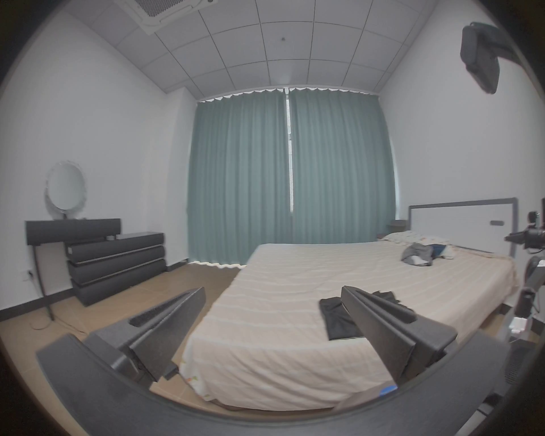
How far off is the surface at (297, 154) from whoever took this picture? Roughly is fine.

About 202 centimeters

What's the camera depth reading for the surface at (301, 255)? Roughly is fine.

About 124 centimeters

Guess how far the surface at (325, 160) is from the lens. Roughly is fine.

About 198 centimeters

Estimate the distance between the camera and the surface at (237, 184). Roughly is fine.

About 213 centimeters

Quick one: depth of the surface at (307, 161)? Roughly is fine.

About 201 centimeters

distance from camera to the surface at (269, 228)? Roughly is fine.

About 209 centimeters

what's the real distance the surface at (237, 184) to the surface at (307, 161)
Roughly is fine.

About 107 centimeters

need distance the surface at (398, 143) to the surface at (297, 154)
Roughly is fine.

About 162 centimeters

